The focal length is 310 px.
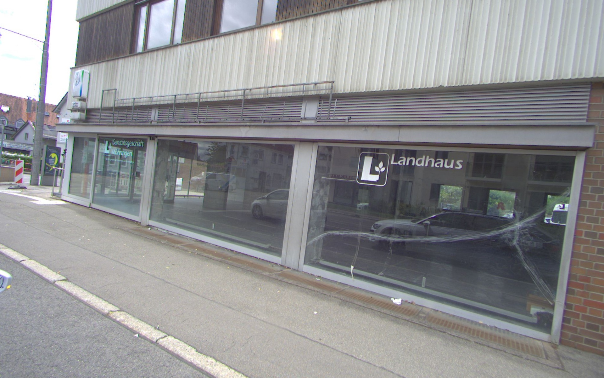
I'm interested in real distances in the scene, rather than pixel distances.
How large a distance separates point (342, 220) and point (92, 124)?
11158 millimetres

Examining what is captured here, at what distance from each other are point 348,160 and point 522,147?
13.9 m

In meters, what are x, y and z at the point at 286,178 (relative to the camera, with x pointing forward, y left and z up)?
(12.47, 0.70, 0.74)

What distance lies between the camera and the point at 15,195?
1151 centimetres

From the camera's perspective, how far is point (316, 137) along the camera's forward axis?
518 centimetres

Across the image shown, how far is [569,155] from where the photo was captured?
3705 millimetres

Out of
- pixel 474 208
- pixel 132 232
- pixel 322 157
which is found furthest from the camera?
pixel 474 208

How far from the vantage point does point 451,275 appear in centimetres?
631

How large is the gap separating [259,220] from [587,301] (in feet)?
30.9

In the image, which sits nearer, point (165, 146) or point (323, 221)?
point (323, 221)

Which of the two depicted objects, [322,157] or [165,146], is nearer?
[322,157]

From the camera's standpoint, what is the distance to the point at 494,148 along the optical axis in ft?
13.5

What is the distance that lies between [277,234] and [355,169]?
10168mm

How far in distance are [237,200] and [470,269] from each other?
15.0 meters

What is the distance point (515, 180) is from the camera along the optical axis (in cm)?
1282

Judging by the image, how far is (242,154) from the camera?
42.5 feet

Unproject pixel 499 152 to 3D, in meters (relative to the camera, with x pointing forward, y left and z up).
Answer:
(4.11, -2.59, 0.57)

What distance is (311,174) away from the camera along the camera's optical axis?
18.2 ft

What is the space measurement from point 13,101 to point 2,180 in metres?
64.8

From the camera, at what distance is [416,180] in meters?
13.8

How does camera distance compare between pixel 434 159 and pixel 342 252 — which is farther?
pixel 342 252

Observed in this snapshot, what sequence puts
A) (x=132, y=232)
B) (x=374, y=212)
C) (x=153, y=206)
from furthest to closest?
1. (x=374, y=212)
2. (x=153, y=206)
3. (x=132, y=232)

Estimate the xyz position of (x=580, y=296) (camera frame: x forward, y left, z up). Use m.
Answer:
(3.60, -3.21, -1.10)
